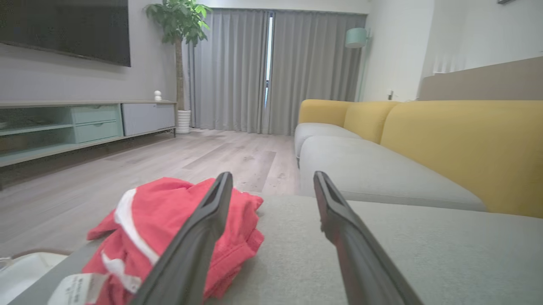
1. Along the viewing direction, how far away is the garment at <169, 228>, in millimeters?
The depth is 221 millimeters.
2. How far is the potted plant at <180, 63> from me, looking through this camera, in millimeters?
Estimated at 2953 millimeters.
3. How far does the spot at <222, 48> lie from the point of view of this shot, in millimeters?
I'd say 3474 millimeters.
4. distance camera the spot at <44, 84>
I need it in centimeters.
151.1 centimeters.
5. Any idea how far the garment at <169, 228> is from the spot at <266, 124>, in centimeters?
That's roughly 359.8 centimeters.
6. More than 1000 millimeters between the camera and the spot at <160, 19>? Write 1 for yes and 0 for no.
1
